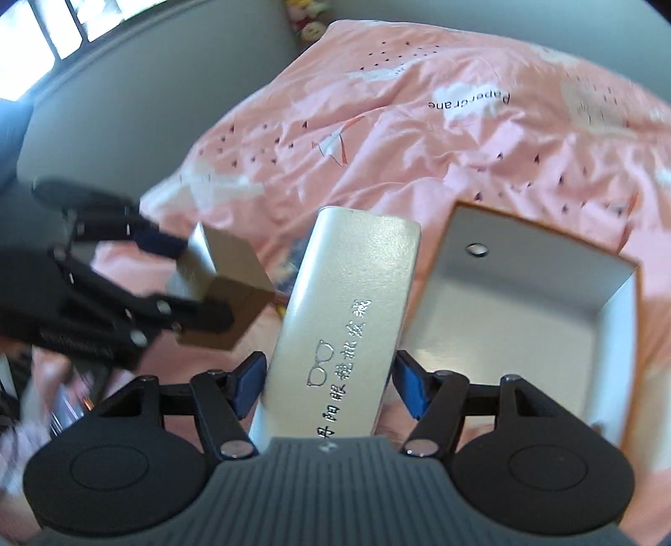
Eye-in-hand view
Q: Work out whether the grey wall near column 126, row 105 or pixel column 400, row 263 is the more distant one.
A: grey wall near column 126, row 105
